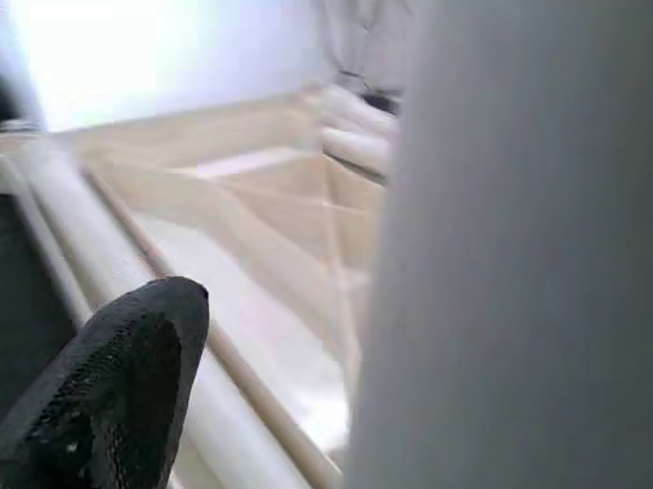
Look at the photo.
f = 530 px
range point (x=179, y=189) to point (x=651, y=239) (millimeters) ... 279
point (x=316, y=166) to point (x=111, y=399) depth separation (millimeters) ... 294
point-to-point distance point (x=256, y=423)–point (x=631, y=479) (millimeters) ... 115
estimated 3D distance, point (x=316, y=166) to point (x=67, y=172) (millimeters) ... 155
